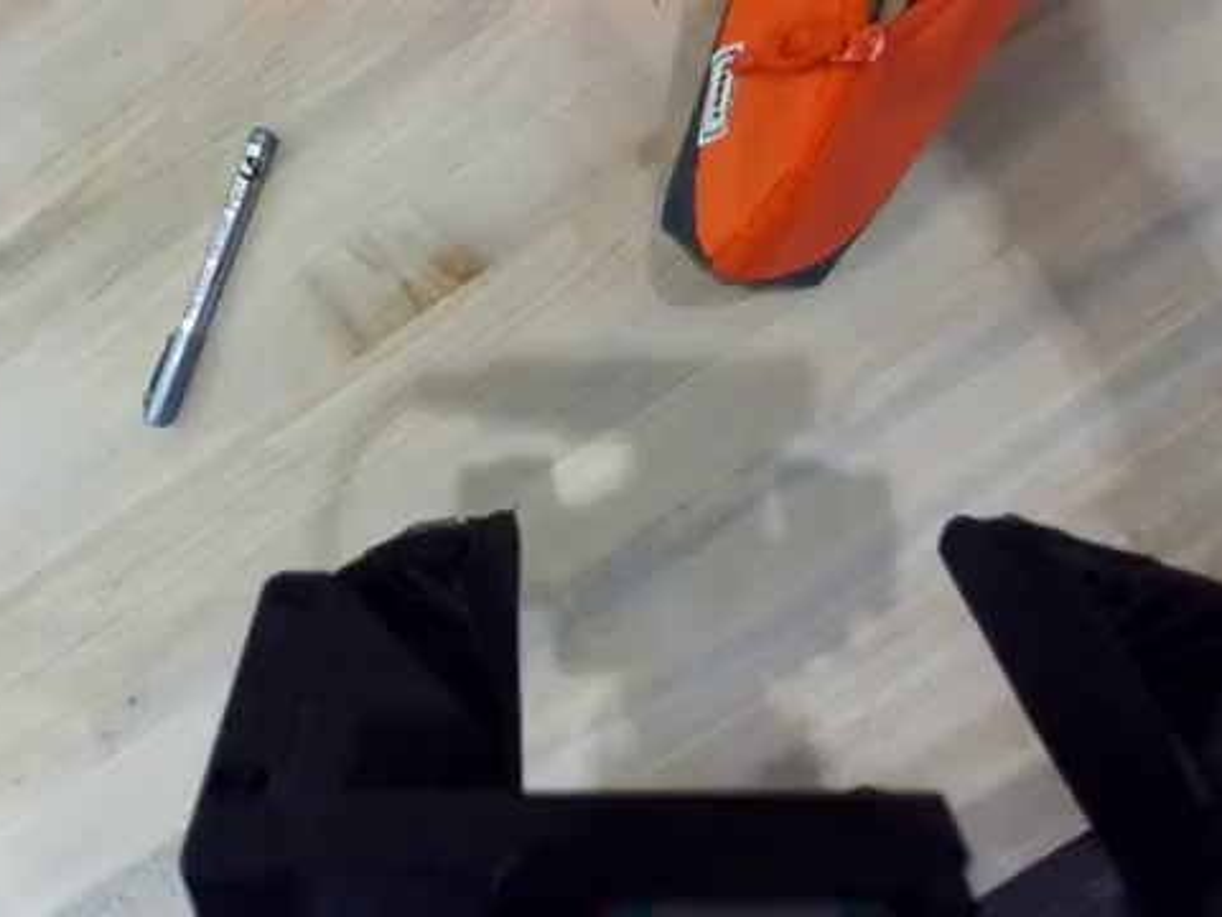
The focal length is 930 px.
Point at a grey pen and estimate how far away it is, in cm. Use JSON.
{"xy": [176, 365], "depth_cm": 42.2}
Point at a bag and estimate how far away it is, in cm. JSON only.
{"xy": [838, 80], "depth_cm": 32.3}
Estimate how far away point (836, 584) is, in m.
0.417
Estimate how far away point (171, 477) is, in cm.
43.1
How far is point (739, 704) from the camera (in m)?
0.421
